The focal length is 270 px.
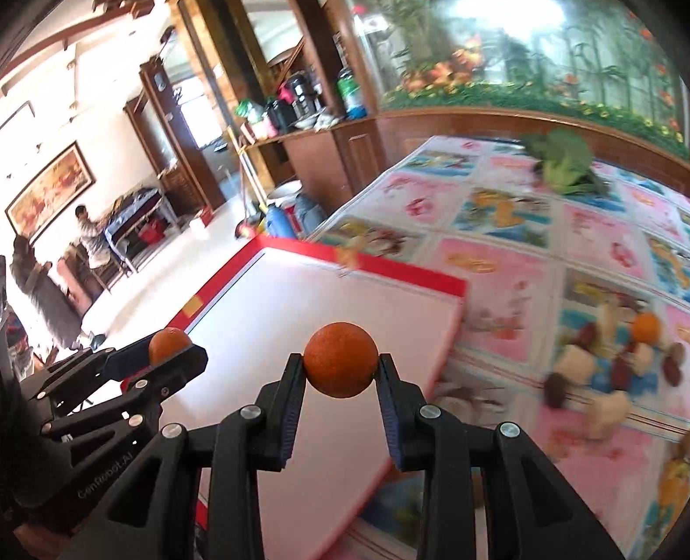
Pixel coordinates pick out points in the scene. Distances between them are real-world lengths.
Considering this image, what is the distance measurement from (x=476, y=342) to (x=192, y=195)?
159.68 inches

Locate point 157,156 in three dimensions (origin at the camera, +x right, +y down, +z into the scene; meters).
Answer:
(-3.102, -2.099, 3.350)

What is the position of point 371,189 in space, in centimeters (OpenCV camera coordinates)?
(4.3, -14.7, 42.1)

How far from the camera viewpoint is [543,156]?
0.296m

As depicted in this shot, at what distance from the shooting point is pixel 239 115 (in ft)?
5.096

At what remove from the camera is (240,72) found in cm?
147.2

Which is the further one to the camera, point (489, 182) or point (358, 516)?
point (489, 182)

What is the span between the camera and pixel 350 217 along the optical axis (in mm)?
371

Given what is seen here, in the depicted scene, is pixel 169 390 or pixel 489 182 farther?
pixel 489 182

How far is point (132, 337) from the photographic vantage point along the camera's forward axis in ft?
5.586

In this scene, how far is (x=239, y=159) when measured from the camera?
6.173 feet

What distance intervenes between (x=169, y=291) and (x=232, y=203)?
167.0 cm

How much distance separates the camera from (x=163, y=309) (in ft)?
6.051

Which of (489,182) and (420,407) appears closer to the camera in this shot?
(420,407)

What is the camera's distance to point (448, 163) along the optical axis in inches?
17.82

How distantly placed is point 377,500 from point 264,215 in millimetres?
2328

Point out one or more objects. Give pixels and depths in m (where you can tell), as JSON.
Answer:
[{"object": "framed painting", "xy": [50, 183]}, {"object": "wooden counter", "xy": [318, 157], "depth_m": 1.476}]

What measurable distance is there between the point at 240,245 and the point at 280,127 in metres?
1.120
